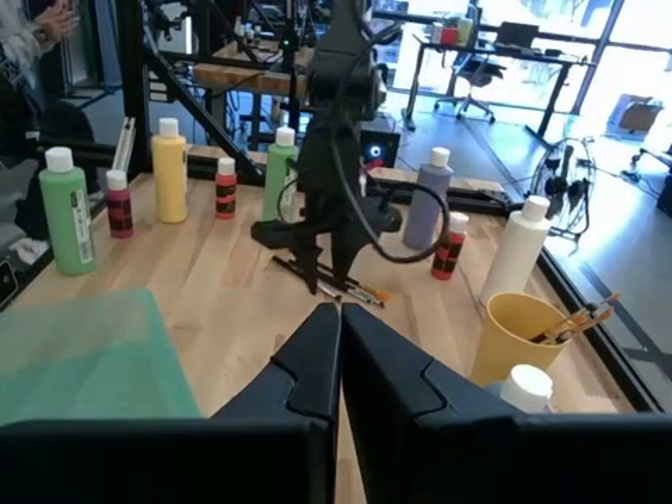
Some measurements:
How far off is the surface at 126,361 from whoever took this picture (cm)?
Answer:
~46.4 centimeters
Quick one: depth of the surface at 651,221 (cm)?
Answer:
~315.4 centimeters
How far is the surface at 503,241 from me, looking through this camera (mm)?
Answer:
~607 millimeters
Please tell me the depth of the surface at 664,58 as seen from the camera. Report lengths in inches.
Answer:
~165.9 inches
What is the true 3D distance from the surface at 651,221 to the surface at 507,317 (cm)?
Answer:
~328.8 centimeters
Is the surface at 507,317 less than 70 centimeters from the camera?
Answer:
yes
